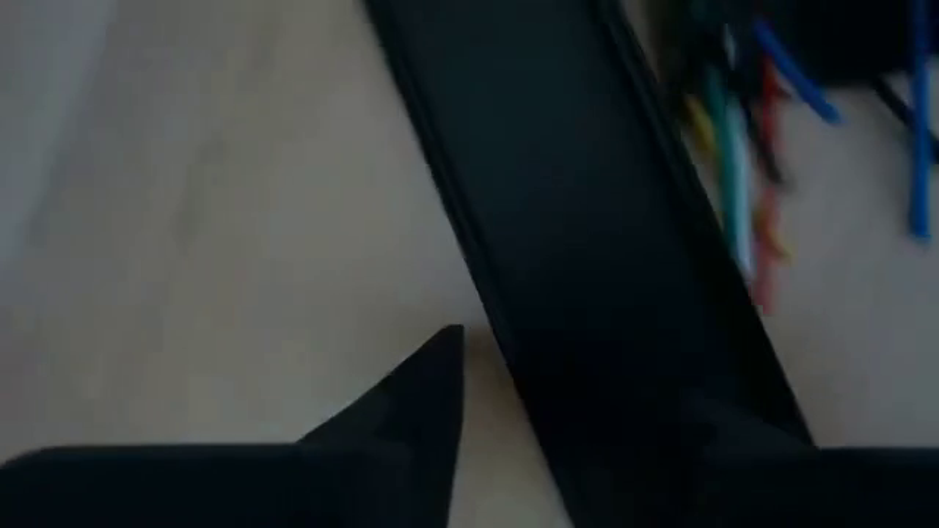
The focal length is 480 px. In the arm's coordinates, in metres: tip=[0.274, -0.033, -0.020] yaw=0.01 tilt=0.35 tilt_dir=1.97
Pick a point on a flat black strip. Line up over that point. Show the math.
Flat black strip: pixel (589, 294)
Where the gripper would land: (519, 347)
Gap right in the image ≈ 0.014 m
Gap up in the image ≈ 0.014 m
Image right, in the arm's axes = (cos(yaw), sin(yaw)) = (cos(0.01), sin(0.01)) = (1.000, 0.010)
Image up, in the arm's axes = (-sin(yaw), cos(yaw)) = (-0.010, 1.000)
Move = gap right × image right + gap up × image up = 0.014 × (1.000, 0.010) + 0.014 × (-0.010, 1.000) = (0.014, 0.014) m
New position = tip + move = (0.274, -0.033) + (0.014, 0.014) = (0.288, -0.019) m
Length of the move = √(0.014² + 0.014²) = 0.01980 m
Lined up already (within 0.02 m)? 0.01980 < 0.02, so yes
